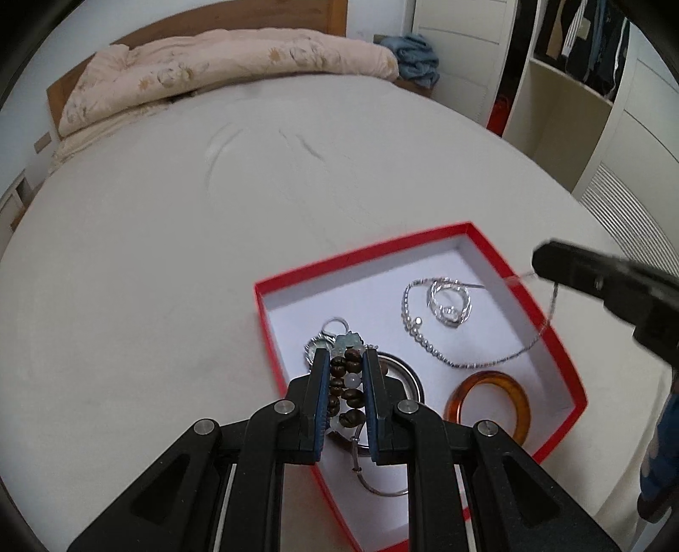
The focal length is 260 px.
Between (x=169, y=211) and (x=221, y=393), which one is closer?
(x=221, y=393)

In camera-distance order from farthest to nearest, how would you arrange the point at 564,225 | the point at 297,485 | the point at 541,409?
the point at 564,225, the point at 541,409, the point at 297,485

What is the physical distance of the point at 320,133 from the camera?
423 mm

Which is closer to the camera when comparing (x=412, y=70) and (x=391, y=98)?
(x=391, y=98)

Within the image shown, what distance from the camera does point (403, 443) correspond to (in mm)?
66

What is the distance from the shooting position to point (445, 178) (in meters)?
0.352

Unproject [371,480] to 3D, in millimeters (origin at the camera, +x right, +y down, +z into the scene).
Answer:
(18, 126, 139)

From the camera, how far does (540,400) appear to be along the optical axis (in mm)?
164

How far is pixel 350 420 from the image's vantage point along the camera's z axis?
106mm

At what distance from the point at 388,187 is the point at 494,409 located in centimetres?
28.1

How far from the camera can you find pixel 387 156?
1.238 ft

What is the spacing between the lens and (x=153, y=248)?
0.799 feet

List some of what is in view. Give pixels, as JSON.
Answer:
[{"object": "red box", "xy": [565, 357]}, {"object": "bead bracelet", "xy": [346, 391]}, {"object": "chain", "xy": [475, 365]}]

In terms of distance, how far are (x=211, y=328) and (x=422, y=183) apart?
31.7 cm

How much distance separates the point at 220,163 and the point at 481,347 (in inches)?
17.04

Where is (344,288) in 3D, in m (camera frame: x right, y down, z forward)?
(0.000, 0.000, 0.220)

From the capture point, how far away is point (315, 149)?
0.377 meters

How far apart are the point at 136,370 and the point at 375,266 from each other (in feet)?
0.762
